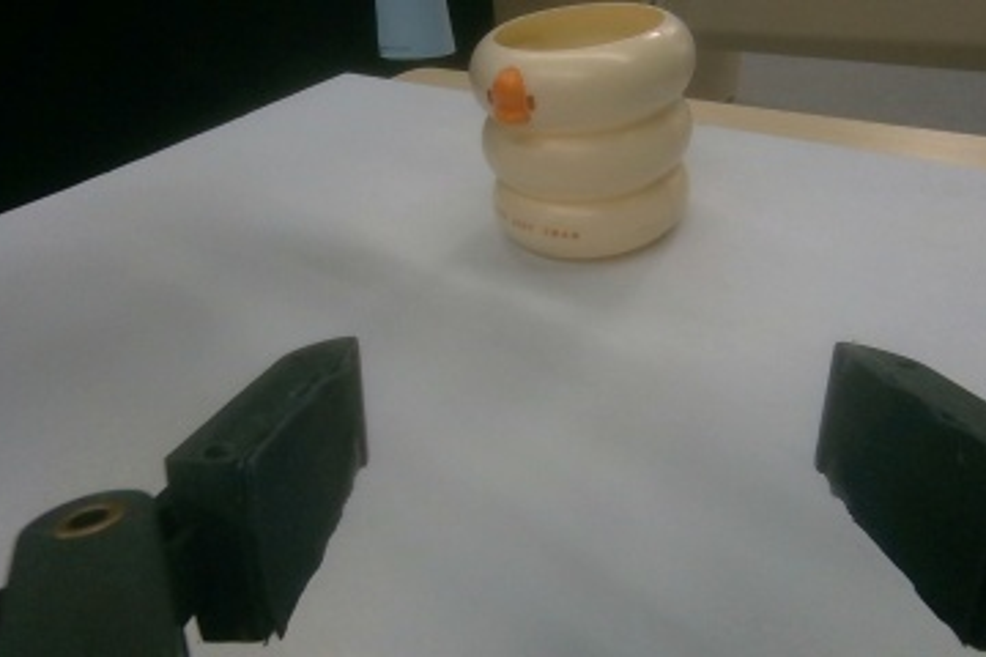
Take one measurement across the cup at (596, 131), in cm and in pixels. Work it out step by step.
Actual span ≈ 9.6 cm
Opposite edges: (483, 131), (688, 131)
Span in the image = 688 − 483 = 205 px
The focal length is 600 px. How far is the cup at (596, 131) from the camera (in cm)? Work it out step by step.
Depth = focal length × actual span ÷ span in the image = 600 × 9.6 ÷ 205 = 28.1 cm
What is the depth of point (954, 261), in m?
0.270
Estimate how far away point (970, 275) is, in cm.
26.1
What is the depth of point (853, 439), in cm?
8.8
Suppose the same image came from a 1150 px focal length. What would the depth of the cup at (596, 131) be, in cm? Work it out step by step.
Depth = focal length × actual span ÷ span in the image = 1150 × 9.6 ÷ 205 = 53.9 cm
